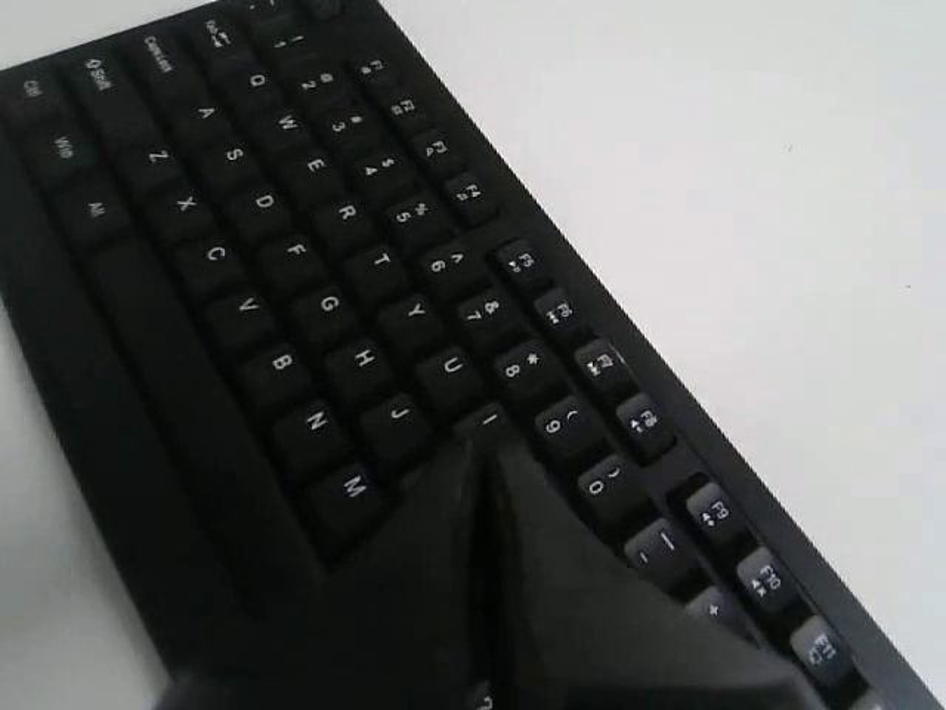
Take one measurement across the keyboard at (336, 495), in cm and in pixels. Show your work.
Real size ≈ 14.7 cm
Edge pixels: (155, 641), (601, 284)
Apparent size = √((601 − 155)² + (641 − 284)²) = 571 px
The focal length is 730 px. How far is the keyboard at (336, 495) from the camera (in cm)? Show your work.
Distance = focal length × real size ÷ apparent size = 730 × 14.7 ÷ 571 = 18.8 cm
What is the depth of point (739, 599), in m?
0.18
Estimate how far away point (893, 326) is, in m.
0.26
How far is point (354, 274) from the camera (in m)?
0.20
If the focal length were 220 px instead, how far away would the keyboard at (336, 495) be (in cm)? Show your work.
Distance = focal length × real size ÷ apparent size = 220 × 14.7 ÷ 571 = 5.7 cm
